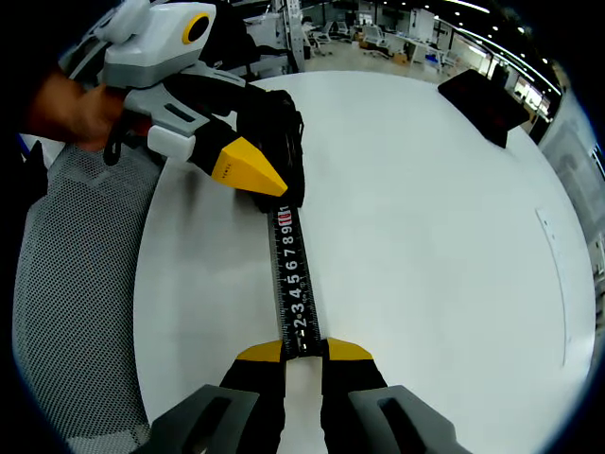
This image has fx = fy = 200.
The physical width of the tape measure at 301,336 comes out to 2.2 cm.
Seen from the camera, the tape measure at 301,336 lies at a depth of 10.7 cm.
